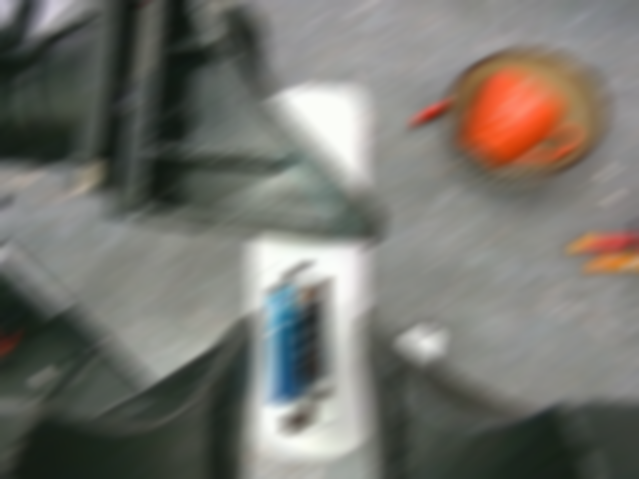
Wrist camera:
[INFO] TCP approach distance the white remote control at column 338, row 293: 15 millimetres
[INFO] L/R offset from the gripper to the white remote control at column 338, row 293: right: 12 millimetres
